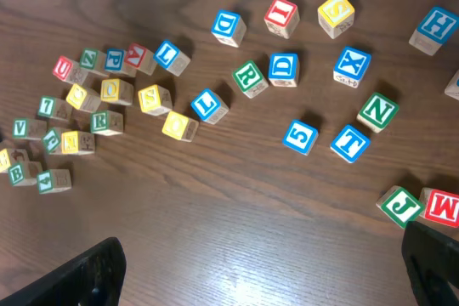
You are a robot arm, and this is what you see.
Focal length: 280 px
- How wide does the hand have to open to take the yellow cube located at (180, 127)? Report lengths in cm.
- 4.1 centimetres
